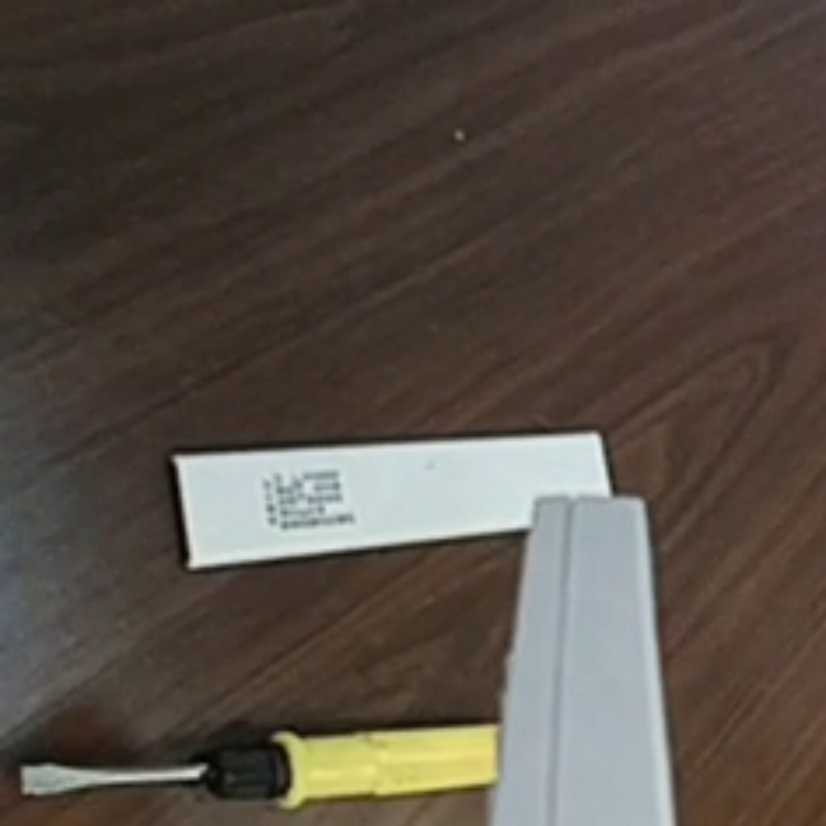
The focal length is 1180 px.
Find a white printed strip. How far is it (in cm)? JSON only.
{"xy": [253, 505], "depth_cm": 30.0}
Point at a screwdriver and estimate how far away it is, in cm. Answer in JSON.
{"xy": [292, 771], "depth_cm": 27.9}
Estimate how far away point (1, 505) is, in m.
0.259
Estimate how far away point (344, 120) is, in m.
0.351
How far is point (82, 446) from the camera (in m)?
0.276
